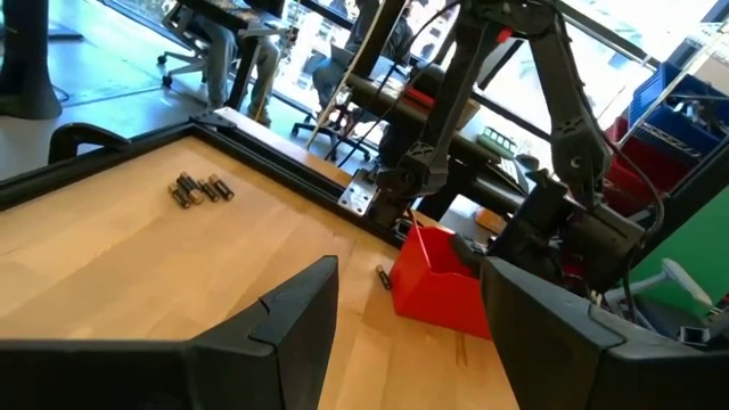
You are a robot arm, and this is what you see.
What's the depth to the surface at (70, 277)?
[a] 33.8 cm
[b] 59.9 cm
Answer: [a] 33.8 cm
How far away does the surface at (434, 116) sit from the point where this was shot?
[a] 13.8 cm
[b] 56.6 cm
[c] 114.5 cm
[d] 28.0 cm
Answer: [b] 56.6 cm
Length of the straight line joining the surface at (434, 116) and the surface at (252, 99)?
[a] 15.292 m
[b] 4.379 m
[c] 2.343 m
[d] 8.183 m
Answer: [c] 2.343 m
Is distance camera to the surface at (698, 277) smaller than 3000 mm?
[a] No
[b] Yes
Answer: [b] Yes
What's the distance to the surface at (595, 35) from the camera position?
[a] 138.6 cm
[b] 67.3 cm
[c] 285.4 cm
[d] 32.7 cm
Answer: [c] 285.4 cm
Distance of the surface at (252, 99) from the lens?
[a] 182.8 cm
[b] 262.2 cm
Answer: [b] 262.2 cm
